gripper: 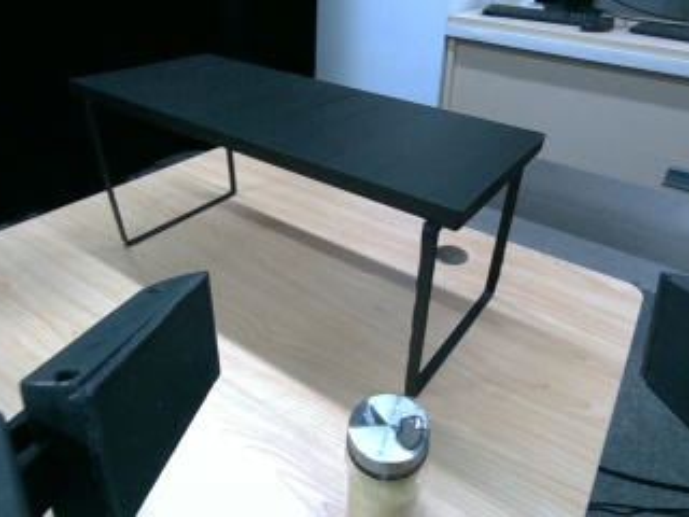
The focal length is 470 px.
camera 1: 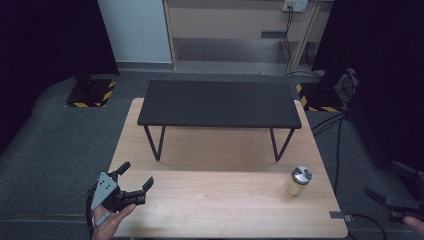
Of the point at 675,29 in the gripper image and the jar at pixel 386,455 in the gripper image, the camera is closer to the jar at pixel 386,455 in the gripper image.
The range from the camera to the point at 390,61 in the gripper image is 202.2 cm.
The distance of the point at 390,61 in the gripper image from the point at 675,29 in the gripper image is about 109.5 cm.
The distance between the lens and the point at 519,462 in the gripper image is 41.3 cm.
